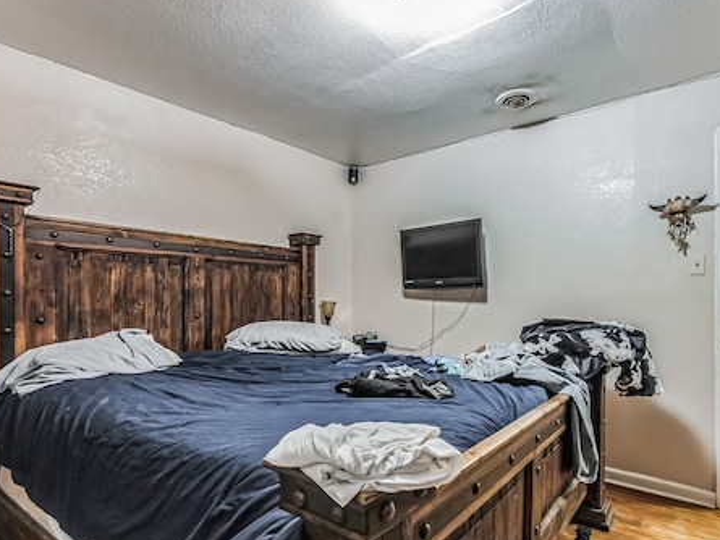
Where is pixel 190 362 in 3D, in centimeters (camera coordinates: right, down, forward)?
(-88, 49, 248)

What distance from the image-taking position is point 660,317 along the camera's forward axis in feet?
8.25

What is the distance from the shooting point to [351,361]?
2512 millimetres

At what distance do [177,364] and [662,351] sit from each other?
265 centimetres

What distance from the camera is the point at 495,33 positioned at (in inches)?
84.1

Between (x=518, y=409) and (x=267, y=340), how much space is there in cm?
182

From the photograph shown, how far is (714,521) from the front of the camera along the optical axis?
209cm

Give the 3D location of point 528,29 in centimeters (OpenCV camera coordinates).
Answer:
(76, -107, 210)

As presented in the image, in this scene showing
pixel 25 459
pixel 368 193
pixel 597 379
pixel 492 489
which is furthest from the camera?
pixel 368 193

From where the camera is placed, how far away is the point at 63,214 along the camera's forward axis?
8.60 feet

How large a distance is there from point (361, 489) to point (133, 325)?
8.06 feet

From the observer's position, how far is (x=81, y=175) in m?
2.70

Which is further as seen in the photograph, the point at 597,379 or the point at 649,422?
the point at 649,422

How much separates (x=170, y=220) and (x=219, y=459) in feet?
7.64

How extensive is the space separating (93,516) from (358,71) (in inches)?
88.4

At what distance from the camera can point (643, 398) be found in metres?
2.55

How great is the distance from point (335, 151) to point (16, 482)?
2916 millimetres

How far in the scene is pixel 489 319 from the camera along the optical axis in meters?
3.26

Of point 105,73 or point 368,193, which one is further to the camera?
point 368,193

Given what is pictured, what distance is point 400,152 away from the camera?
3818mm

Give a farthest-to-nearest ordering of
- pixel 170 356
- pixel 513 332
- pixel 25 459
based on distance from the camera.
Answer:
pixel 513 332
pixel 170 356
pixel 25 459

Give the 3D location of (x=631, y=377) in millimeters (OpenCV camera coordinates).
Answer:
(1233, 489, 1990)
